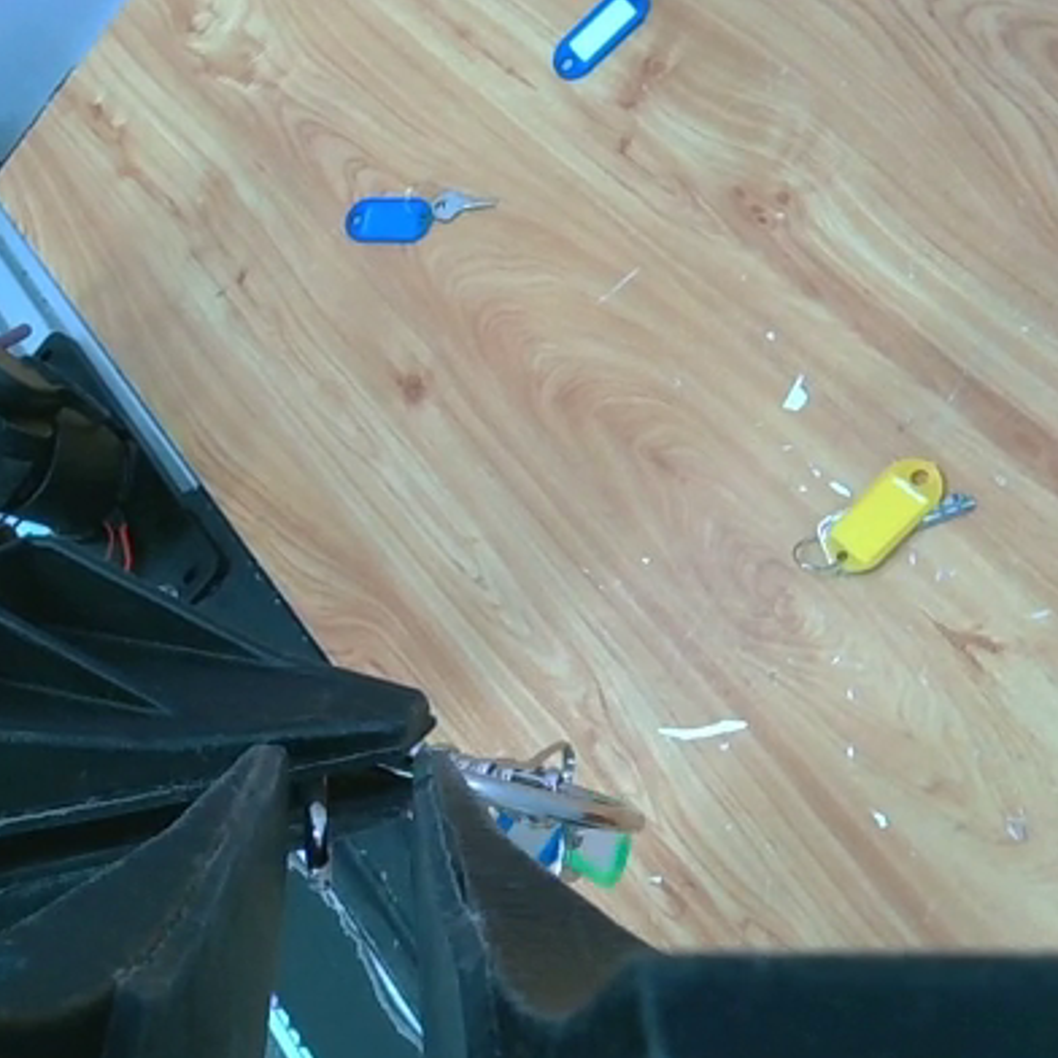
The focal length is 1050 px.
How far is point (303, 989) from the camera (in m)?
0.484
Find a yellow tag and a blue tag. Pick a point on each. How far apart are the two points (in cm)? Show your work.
Yellow tag: pixel (889, 511), depth ≈ 39.0 cm
Blue tag: pixel (384, 219), depth ≈ 51.8 cm
Gap across the image ≈ 24.7 cm
Depth gap = 51.8 - 39.0 = 12.8 cm
Total distance = √(gap across the image² + depth gap²) = √(24.7² + 12.8²) = 27.8 cm
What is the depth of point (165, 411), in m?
0.576
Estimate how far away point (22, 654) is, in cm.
16.5
